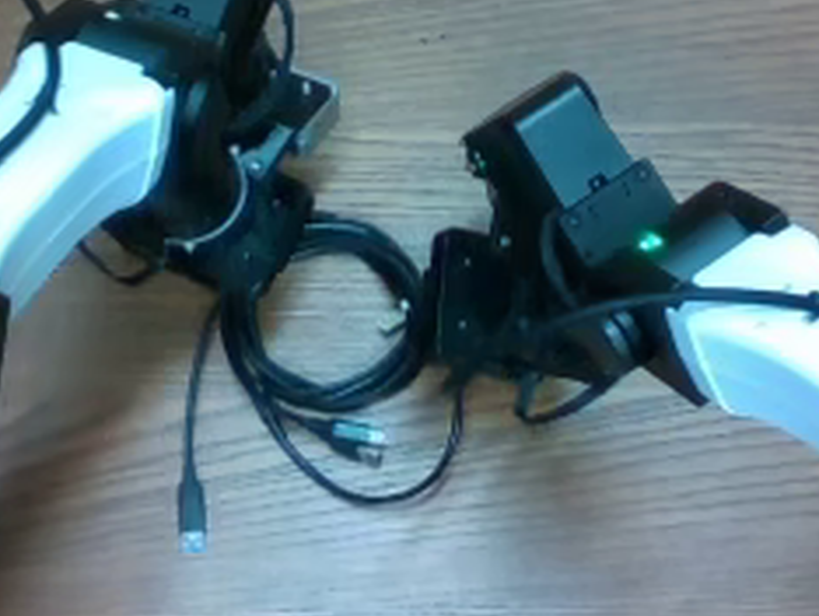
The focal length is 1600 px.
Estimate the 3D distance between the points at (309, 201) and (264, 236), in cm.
3.0
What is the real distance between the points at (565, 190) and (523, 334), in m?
0.10
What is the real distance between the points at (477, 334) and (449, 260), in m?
0.04
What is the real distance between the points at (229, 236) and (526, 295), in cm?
15.6
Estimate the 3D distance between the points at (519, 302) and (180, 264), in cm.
17.9
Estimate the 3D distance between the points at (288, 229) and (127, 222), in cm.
8.9
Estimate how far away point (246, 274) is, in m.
0.81
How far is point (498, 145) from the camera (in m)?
0.71
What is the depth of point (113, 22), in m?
0.67
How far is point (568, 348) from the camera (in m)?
0.75
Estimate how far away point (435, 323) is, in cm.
78.2
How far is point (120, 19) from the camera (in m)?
0.67
